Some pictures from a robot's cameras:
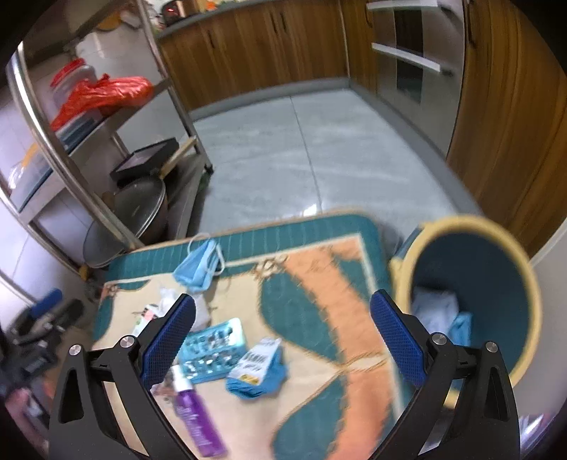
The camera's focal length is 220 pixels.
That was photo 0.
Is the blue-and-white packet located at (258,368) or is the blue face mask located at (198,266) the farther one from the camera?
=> The blue face mask.
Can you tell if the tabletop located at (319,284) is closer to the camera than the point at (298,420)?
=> No.
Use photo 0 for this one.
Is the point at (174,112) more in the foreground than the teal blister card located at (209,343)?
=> No.
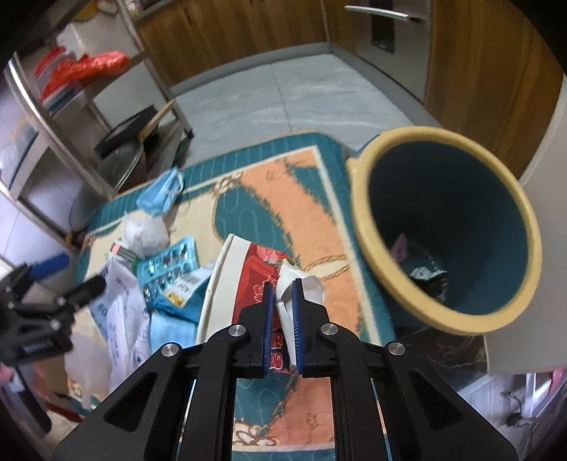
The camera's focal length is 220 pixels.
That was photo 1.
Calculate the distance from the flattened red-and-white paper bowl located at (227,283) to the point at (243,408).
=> 12.3 cm.
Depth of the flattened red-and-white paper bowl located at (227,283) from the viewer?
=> 14.2 cm.
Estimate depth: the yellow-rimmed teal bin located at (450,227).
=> 31.4 cm.
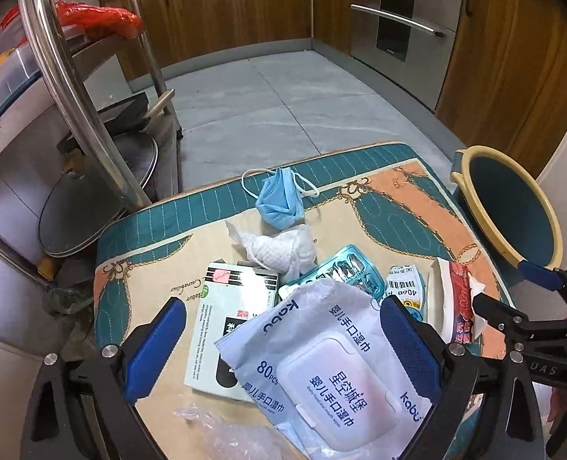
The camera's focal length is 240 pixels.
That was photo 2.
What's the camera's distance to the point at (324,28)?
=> 103.4 cm.
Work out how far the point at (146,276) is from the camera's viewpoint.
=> 25.0 cm.
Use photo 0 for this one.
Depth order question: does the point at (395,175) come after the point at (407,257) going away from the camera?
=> Yes.
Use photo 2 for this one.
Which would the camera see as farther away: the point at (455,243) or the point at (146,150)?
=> The point at (146,150).
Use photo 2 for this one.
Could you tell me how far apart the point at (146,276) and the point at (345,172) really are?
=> 28.7 cm.
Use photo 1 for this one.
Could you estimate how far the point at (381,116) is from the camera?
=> 65.2 cm.
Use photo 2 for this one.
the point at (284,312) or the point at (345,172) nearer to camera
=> The point at (284,312).
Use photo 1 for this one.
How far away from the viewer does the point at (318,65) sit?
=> 100.7 cm.
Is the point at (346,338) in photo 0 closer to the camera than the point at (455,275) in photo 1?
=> Yes.
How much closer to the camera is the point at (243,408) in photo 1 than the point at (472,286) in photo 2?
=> 4.4 cm.
